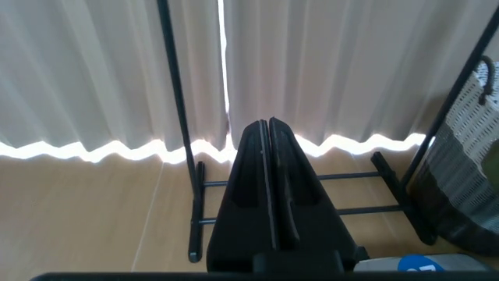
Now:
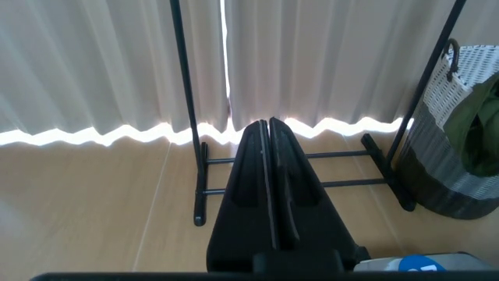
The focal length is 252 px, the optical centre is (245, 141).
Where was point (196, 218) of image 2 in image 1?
[190, 253]
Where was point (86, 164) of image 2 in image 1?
[71, 184]
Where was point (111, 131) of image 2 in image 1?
[99, 147]
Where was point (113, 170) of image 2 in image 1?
[100, 192]
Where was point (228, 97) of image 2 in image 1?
[226, 112]
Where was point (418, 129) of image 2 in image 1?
[439, 154]
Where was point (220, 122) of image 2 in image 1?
[218, 139]
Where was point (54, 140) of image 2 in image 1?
[39, 153]
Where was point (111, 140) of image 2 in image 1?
[100, 157]
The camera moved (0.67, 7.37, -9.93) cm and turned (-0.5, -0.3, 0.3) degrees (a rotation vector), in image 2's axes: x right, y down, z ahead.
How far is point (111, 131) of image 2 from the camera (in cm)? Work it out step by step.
In image 1: (99, 147)
Lens distortion: small
Corrected for the turn = (99, 147) rotated by (0.5, 0.3, -0.3) degrees = (101, 146)
Shift in y = 146 - 131 = 15 px
Pixels from centre = 146 - 141 = 5 px
Depth = (focal length * move down - pixels from centre * move ahead) / shift = (252 * 7.37 - 5 * (-9.93)) / 15 = (1857.24 - (-49.65)) / 15 = 1906.89 / 15 = 127.1 cm
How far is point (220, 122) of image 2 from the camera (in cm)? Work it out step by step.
In image 1: (218, 139)
Lens distortion: small
Corrected for the turn = (218, 139) rotated by (0.5, 0.3, -0.3) degrees = (219, 137)
Shift in y = 137 - 122 = 15 px
Pixels from centre = 137 - 141 = -4 px
Depth = (focal length * move down - pixels from centre * move ahead) / shift = (252 * 7.37 - (-4) * (-9.93)) / 15 = (1857.24 - 39.72) / 15 = 1817.52 / 15 = 121.2 cm
